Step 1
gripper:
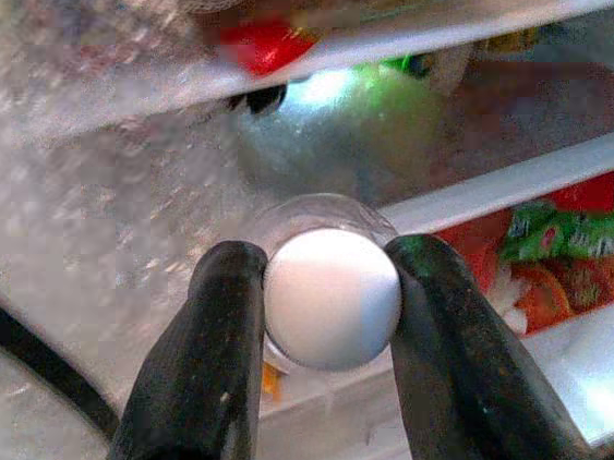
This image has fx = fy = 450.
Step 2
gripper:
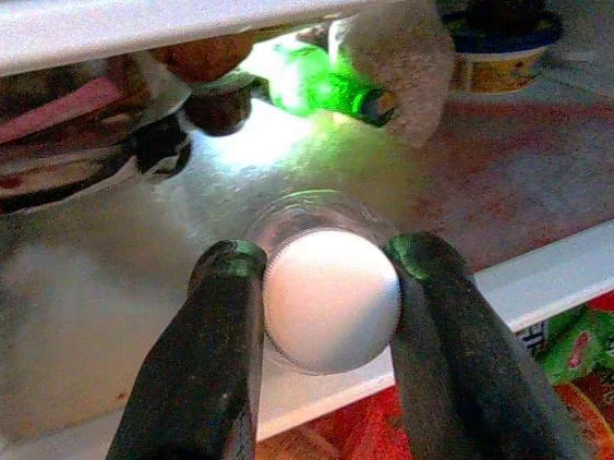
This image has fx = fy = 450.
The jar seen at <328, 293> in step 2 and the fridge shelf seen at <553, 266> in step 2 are 19.5 cm apart.
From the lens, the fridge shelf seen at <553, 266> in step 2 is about 23.7 cm away.
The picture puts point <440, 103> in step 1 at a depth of 48.9 cm.
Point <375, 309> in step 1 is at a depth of 8.7 cm.
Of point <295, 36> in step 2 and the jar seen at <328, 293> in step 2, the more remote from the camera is point <295, 36> in step 2.
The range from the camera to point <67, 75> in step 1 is 14.0 cm.
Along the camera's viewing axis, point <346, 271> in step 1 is 8.9 cm out.
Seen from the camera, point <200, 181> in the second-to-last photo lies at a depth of 18.3 cm.
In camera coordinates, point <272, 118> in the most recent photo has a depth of 41.7 cm.
